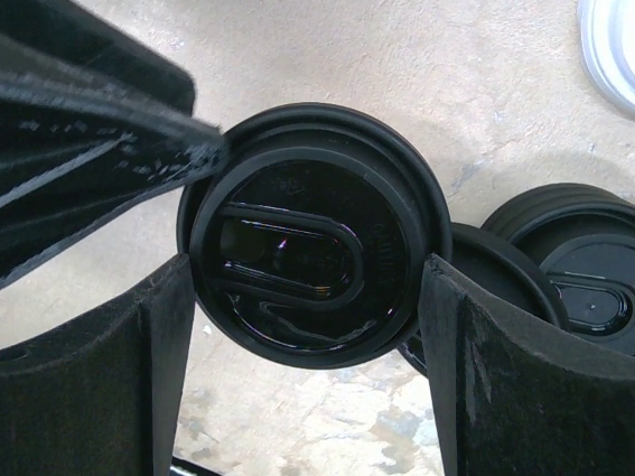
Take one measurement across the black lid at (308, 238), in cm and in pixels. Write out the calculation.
Real size ≈ 8.0 cm
Endpoints: (260, 354), (362, 114)
Size in the image = √((362 - 260)² + (354 - 114)²) = 261 px
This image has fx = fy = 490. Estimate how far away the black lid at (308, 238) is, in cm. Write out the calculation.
Distance from the camera = focal length × real size / size in the image = 490 × 8.0 / 261 = 15.0 cm
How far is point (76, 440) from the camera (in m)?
0.070
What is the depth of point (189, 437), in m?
0.302
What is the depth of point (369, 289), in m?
0.145
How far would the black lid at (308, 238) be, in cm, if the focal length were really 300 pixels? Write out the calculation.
Distance from the camera = focal length × real size / size in the image = 300 × 8.0 / 261 = 9.2 cm
